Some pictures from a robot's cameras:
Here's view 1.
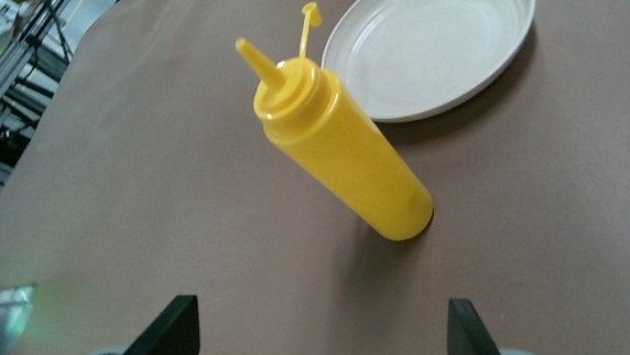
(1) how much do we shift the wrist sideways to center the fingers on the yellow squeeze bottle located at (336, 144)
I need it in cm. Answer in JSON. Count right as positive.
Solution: {"right_cm": 0.2}
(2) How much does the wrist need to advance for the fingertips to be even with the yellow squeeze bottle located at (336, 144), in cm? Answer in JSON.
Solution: {"estimate_cm": 5.6}
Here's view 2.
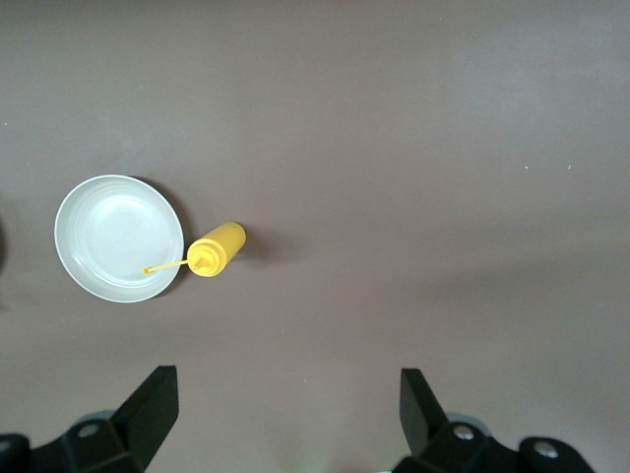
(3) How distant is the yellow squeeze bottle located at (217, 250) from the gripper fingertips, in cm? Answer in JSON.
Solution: {"estimate_cm": 31.6}
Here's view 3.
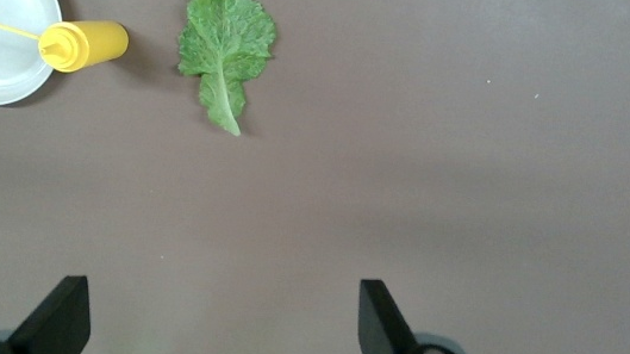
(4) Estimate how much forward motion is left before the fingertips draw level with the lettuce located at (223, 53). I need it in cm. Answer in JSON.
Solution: {"estimate_cm": 41.0}
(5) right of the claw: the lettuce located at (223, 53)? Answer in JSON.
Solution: {"estimate": false}
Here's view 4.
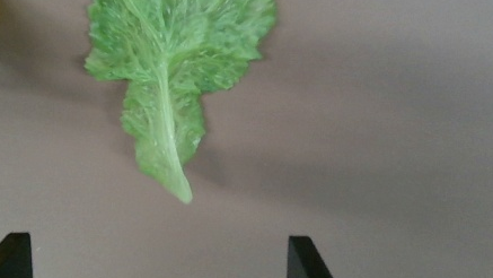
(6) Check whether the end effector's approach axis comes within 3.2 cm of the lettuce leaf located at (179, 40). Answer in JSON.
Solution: {"estimate": false}
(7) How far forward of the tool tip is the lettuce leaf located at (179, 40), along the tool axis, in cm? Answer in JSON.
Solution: {"estimate_cm": 12.2}
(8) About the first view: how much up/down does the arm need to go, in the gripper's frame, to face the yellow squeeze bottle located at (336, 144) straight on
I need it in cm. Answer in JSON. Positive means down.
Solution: {"down_cm": -5.8}
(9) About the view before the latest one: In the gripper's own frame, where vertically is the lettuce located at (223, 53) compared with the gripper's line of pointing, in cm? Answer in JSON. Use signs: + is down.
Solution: {"down_cm": -9.6}
